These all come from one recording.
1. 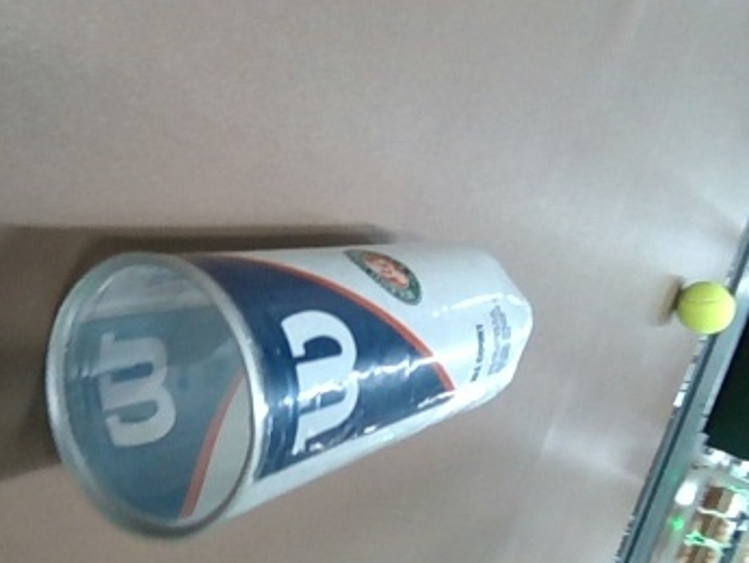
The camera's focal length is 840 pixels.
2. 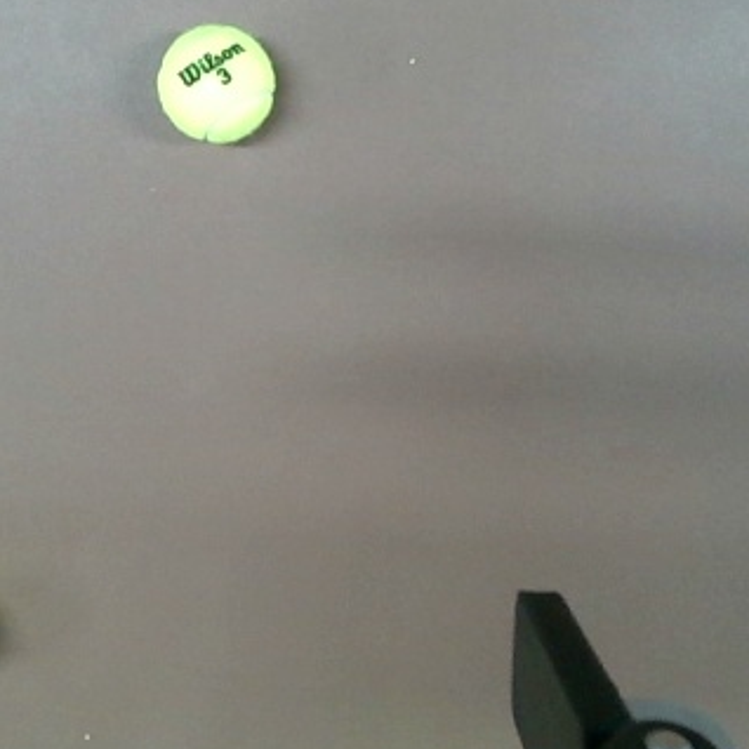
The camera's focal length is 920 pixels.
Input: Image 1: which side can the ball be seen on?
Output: right
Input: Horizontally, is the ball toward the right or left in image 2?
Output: left
